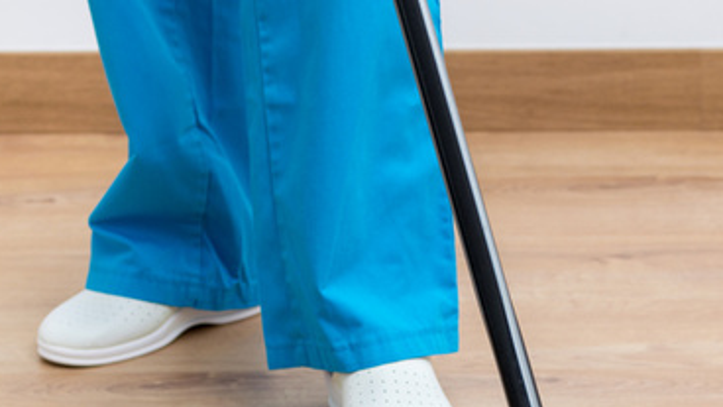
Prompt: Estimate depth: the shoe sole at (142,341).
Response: 7.2 feet

